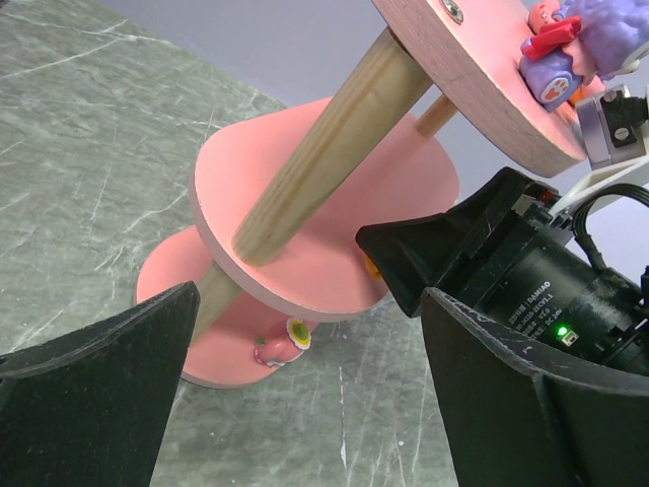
Where does the pink-and-white toy at (285,344) sit, left or right, with respect to the gripper?
Answer: left
What's the remaining forward stroke to the pink-and-white toy at (285,344) (metres)?
Answer: 0.081
